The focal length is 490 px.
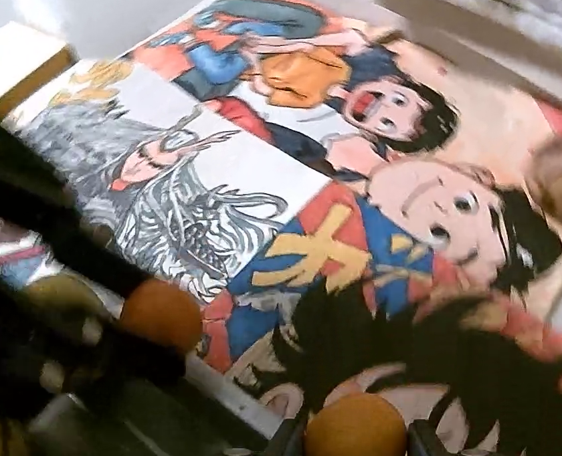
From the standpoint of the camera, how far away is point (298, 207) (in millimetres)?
280

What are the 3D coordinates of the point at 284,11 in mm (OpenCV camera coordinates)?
(-2, -193, 415)

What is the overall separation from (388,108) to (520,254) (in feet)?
0.455

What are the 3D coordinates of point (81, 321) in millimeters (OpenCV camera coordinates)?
(-62, 27, 144)

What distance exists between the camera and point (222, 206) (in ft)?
0.949

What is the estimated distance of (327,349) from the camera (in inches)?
9.05

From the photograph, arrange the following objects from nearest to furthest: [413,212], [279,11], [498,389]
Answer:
[498,389], [413,212], [279,11]

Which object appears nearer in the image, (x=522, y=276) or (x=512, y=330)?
(x=512, y=330)

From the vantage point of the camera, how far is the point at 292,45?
1.269ft

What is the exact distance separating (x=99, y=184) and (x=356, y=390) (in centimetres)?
20.3

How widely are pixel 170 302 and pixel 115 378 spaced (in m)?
0.072

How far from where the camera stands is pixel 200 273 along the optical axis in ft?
0.864

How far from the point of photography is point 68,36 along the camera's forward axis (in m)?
0.899

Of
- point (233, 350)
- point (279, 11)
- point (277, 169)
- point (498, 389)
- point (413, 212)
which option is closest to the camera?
point (498, 389)

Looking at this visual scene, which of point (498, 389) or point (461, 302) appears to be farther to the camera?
point (461, 302)

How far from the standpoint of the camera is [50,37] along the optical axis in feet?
3.188

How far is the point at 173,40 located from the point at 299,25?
0.346 feet

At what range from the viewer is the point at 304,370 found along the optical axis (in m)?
0.225

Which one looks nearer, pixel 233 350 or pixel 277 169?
pixel 233 350

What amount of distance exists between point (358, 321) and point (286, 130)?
0.477ft

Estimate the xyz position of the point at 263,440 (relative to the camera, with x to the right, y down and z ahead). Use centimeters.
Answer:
(-0.9, 8.7, 19.3)

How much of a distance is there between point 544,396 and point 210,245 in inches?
7.47

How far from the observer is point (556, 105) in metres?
0.304
